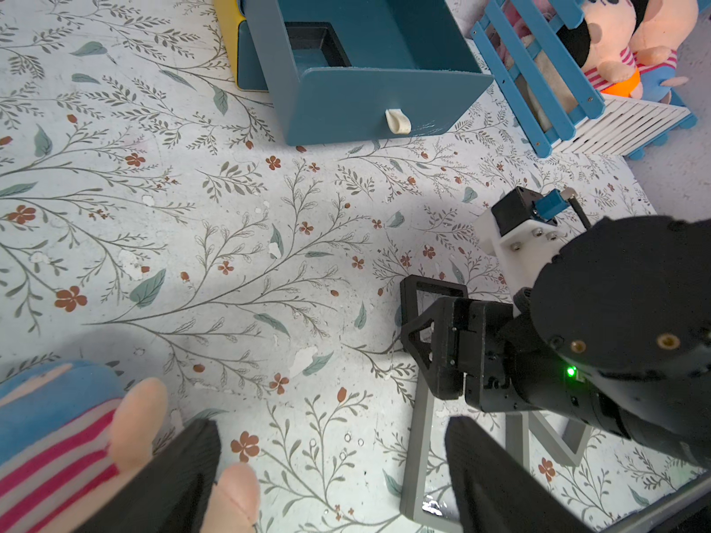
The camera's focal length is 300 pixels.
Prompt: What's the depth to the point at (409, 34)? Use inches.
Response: 13.1 inches

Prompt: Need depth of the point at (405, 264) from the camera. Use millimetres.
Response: 323 millimetres

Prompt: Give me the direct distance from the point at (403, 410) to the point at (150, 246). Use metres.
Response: 0.250 metres

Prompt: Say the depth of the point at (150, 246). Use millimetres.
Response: 236 millimetres

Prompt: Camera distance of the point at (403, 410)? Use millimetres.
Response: 265 millimetres

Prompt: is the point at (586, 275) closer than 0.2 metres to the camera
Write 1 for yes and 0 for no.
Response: 1

